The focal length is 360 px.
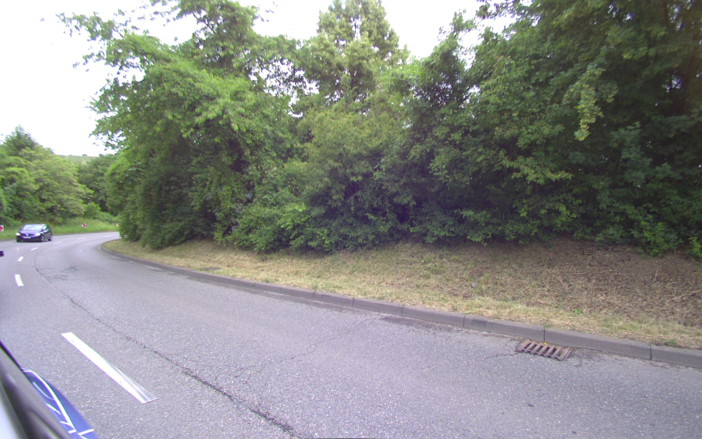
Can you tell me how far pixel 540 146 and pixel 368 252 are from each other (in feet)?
15.0

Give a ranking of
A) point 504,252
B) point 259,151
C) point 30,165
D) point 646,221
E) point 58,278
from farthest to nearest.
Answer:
point 30,165
point 259,151
point 58,278
point 504,252
point 646,221

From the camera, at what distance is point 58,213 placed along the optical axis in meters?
50.4

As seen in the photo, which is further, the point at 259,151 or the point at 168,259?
the point at 168,259

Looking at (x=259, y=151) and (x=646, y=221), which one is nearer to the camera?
(x=646, y=221)

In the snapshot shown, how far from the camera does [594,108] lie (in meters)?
4.77

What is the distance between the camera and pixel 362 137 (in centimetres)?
864

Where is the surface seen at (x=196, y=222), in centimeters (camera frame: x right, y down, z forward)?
(-688, 21, 1683)

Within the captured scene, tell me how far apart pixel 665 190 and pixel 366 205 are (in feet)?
19.8

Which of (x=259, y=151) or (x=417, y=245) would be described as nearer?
(x=417, y=245)

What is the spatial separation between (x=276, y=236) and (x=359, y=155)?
409 cm

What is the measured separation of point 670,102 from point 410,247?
5.23 m

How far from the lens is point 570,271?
6.15m

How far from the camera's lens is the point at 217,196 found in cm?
1349

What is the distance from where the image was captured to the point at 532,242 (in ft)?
23.3

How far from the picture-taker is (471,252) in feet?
24.9

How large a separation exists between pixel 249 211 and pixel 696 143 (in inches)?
448

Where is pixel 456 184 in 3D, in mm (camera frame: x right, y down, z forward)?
(2466, -731, 8141)

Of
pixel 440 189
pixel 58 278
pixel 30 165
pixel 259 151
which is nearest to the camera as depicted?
pixel 440 189

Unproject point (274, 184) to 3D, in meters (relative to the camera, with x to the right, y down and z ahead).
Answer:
(-2.51, -1.17, 12.91)

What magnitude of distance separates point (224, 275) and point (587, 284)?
27.3ft

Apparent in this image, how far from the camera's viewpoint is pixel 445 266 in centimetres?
751

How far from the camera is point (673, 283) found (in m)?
5.22
